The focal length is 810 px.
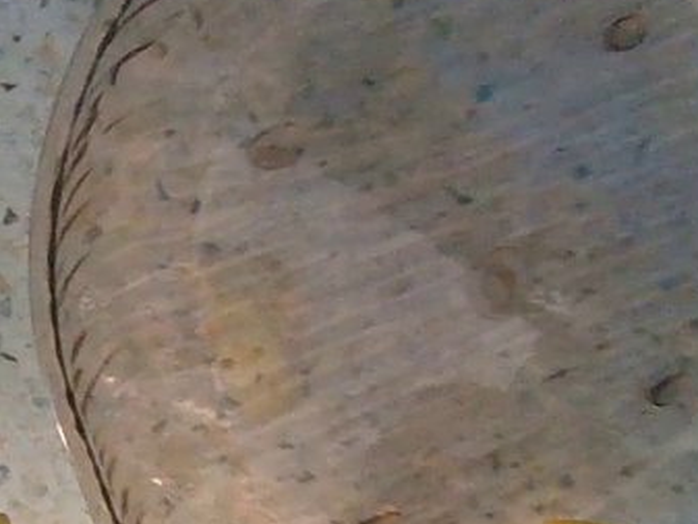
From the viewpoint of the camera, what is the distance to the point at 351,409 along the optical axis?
12.8 cm

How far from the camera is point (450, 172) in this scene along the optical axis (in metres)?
0.128

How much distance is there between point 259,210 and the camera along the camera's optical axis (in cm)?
11.6

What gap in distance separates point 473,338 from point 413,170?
0.031 m

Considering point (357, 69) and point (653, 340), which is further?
point (653, 340)

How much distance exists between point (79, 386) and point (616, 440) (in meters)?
0.098

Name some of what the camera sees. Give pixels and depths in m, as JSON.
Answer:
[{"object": "translucent smoky-brown plate", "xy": [427, 288], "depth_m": 0.130}]

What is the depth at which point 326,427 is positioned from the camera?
127mm

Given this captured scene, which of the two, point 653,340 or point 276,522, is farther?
point 653,340

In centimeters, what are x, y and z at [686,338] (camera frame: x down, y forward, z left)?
(1.4, 15.6, -6.2)

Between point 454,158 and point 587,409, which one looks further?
point 587,409

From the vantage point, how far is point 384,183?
0.123 meters

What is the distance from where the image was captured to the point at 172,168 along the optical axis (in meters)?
0.109

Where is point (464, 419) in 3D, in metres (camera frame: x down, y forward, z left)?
(0.026, 0.138, -0.019)

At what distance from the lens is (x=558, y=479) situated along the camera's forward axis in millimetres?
150

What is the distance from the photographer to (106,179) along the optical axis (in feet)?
0.347

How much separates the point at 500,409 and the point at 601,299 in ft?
0.087
